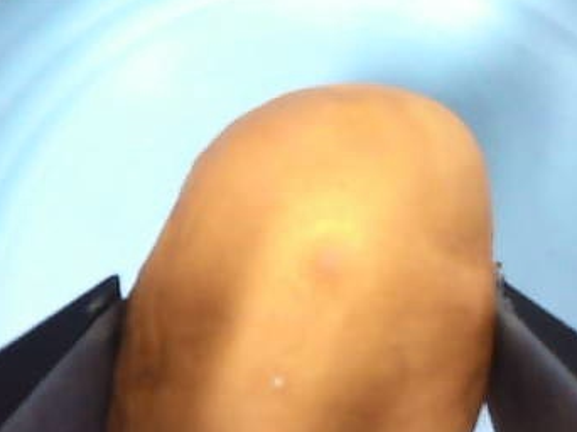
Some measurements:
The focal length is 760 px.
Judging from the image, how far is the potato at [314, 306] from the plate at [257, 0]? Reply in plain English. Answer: The distance of the potato at [314, 306] from the plate at [257, 0] is about 10.5 cm.
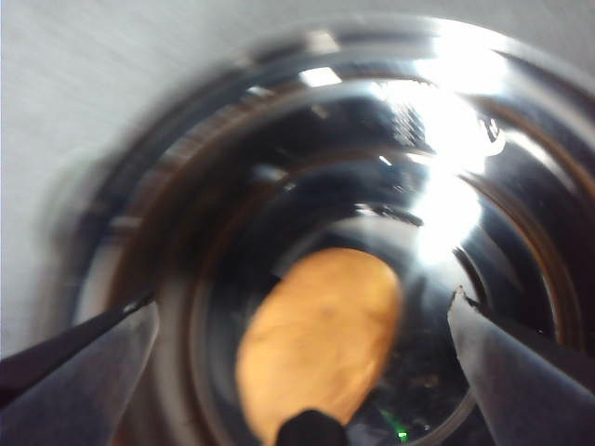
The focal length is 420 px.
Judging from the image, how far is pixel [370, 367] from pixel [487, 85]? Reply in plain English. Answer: The distance of pixel [370, 367] from pixel [487, 85] is about 12.2 cm.
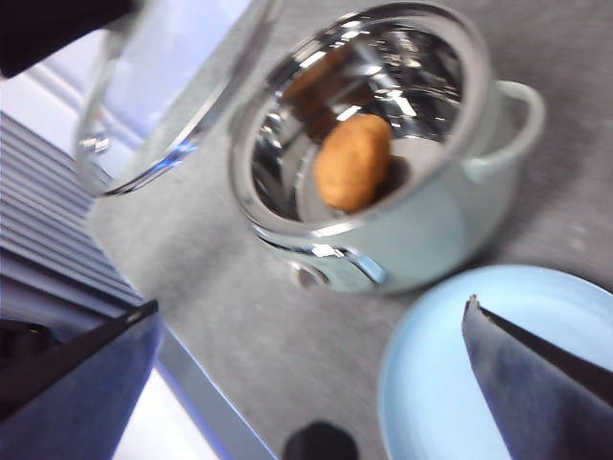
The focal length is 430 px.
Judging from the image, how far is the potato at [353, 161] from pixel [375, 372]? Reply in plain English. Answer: The distance of the potato at [353, 161] from pixel [375, 372] is about 18.8 cm.
